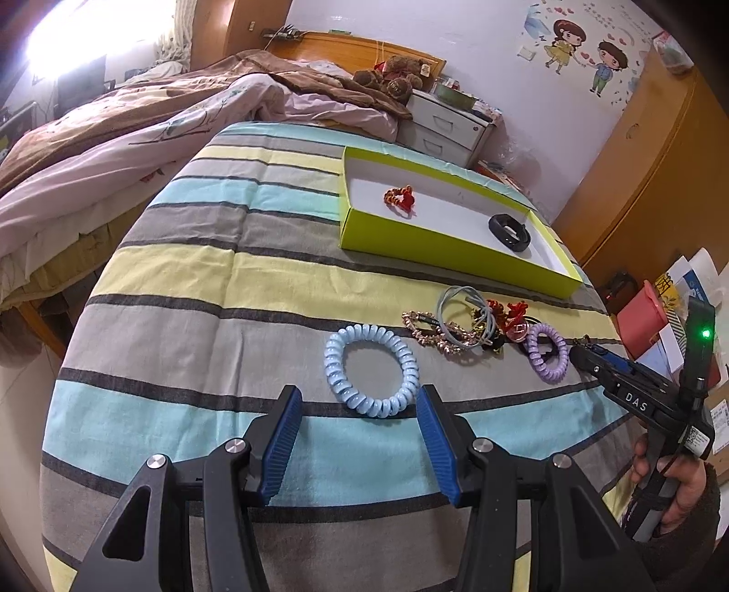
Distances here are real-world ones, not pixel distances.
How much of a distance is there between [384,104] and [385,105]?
0.124ft

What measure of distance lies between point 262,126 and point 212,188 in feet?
0.70

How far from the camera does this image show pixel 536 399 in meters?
0.17

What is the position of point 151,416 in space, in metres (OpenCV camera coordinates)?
(-0.097, 0.045, 0.096)

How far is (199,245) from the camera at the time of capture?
16.0 centimetres

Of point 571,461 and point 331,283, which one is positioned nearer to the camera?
point 571,461

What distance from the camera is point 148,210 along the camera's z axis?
0.564ft

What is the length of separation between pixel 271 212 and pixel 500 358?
20.9 centimetres

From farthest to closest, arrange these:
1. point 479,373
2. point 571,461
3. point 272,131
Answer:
point 272,131 → point 479,373 → point 571,461

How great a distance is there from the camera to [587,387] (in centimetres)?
19.7

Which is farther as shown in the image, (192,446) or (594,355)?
(594,355)

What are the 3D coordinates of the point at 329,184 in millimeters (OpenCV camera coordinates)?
(-33, -137, 262)

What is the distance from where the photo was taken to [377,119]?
0.95 m

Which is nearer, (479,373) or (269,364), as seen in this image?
(269,364)

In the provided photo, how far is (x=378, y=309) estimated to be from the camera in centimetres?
17.8

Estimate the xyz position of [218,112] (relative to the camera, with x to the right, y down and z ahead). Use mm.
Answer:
(-322, -465, 441)

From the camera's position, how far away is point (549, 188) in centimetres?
128.6

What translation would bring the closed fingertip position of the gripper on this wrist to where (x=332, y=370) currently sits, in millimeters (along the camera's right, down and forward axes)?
(-14, -9, 8)

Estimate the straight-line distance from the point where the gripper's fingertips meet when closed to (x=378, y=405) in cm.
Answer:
1.2

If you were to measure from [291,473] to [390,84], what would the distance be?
148.8 cm

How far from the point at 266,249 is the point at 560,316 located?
0.29 m

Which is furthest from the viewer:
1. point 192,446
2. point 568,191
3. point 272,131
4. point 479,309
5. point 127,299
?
point 568,191

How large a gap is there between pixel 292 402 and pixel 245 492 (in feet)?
0.16

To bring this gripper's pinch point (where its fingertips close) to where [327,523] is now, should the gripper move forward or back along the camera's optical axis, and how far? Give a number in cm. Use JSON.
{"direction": "back", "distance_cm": 3.4}

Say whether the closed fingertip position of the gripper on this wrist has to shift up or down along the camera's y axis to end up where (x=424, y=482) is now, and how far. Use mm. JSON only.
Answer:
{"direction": "down", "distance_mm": 46}

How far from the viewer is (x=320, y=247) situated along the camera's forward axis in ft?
0.65

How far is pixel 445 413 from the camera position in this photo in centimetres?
9.7
